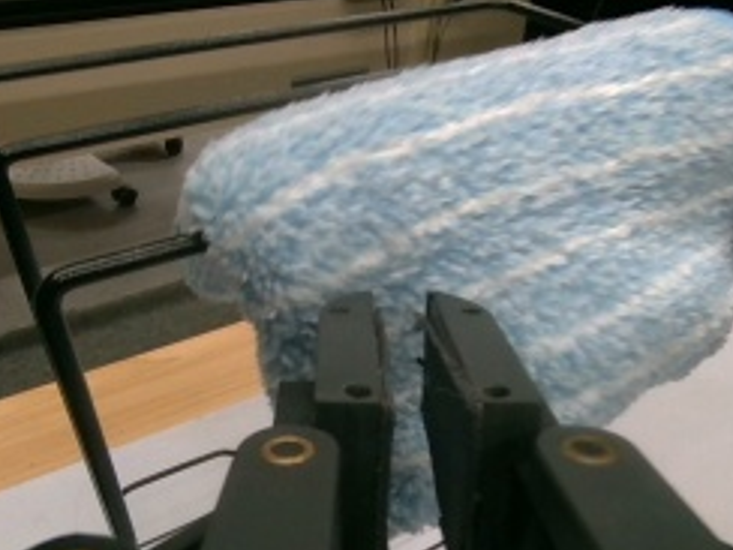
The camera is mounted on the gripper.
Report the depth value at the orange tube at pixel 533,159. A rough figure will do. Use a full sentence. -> I can't spot any orange tube.
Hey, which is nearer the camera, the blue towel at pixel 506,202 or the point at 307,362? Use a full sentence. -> Between the blue towel at pixel 506,202 and the point at 307,362, the one closer to the camera is the point at 307,362.
